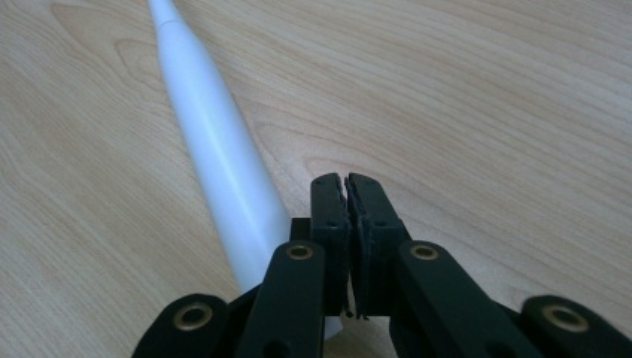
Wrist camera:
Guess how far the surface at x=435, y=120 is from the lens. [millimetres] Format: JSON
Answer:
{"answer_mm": 139}
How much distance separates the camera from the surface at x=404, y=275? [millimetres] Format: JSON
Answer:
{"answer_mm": 65}
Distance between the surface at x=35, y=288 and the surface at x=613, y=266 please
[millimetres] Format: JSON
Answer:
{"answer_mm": 212}
